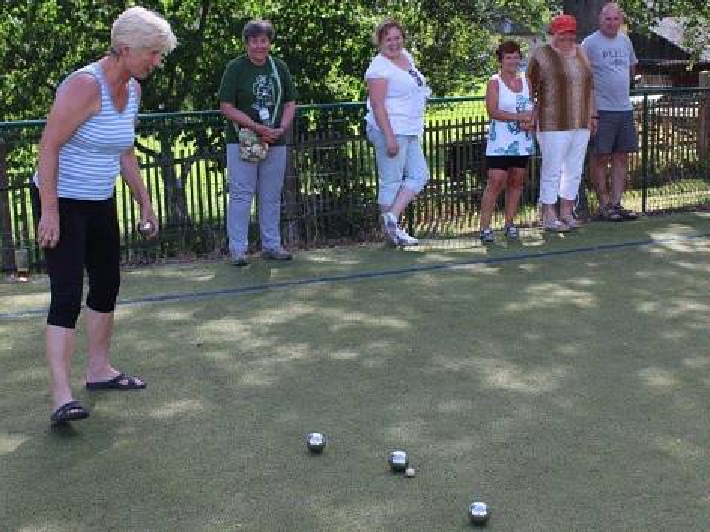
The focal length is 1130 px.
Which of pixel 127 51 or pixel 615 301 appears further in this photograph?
pixel 615 301

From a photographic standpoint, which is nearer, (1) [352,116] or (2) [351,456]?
(2) [351,456]

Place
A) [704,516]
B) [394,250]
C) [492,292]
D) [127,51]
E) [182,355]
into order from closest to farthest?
[704,516] → [127,51] → [182,355] → [492,292] → [394,250]

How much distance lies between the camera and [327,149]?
9.83m

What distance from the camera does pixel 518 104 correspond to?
906 centimetres

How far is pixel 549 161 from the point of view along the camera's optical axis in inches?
373

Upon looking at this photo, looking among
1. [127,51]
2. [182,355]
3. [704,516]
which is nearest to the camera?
[704,516]

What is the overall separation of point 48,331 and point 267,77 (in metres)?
3.88

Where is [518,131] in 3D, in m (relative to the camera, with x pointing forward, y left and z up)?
(9.12, -1.32, 1.09)

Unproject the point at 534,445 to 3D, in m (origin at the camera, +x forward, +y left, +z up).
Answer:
(4.62, -0.74, -0.74)

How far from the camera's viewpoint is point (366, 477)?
14.2ft

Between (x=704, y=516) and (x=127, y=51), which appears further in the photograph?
(x=127, y=51)

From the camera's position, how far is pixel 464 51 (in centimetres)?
1858

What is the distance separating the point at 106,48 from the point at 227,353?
9230mm

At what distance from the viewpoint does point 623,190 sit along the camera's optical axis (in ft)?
35.4

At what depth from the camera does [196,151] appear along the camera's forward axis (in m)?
9.53

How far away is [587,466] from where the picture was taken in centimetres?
437

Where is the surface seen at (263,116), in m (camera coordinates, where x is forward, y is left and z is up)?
(8.35, 0.67, 1.11)

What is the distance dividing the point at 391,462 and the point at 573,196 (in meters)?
5.87

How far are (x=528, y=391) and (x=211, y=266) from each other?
13.0ft

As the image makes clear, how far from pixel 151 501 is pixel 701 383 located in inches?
107

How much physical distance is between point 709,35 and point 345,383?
567 inches

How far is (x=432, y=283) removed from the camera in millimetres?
7831
